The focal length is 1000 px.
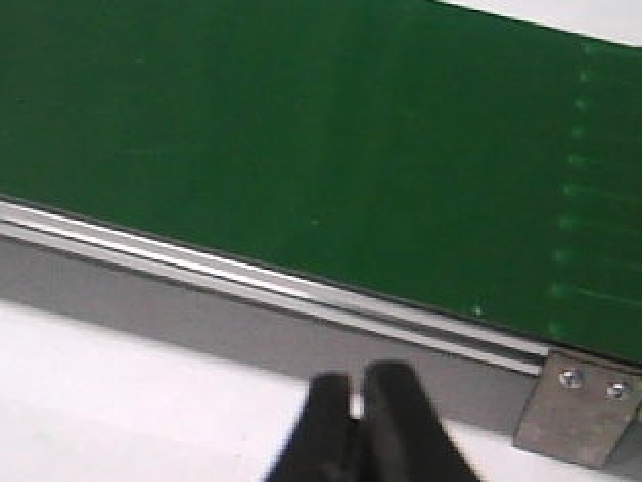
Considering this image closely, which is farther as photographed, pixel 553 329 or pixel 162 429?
pixel 162 429

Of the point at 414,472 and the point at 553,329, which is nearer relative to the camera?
the point at 414,472

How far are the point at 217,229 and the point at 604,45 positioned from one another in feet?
0.585

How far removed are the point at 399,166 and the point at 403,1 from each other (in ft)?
0.284

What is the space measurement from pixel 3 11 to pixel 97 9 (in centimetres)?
3.5

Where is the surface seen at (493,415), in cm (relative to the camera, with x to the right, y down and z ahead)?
(6.5, 6.5, 38.2)

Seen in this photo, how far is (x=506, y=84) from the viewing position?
38.5 cm

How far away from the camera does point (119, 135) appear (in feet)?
1.175

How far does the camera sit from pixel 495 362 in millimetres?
339

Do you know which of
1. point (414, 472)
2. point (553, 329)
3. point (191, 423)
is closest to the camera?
point (414, 472)

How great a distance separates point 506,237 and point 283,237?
0.076 metres

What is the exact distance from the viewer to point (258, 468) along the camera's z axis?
36.7 cm

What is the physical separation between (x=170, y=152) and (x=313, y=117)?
0.054 m

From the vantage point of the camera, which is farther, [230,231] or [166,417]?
[166,417]

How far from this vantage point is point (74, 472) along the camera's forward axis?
0.361 meters

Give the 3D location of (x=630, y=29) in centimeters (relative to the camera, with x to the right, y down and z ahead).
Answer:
(15.9, -10.9, 50.8)

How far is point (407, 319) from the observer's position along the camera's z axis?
330mm

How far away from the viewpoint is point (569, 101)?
1.255 ft

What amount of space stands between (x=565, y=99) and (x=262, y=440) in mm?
172

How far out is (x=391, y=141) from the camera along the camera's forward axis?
36.6 cm

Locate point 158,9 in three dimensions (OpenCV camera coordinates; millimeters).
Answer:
(-64, -92, 395)

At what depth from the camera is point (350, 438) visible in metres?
0.097

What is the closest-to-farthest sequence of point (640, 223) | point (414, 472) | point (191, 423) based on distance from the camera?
point (414, 472) → point (640, 223) → point (191, 423)
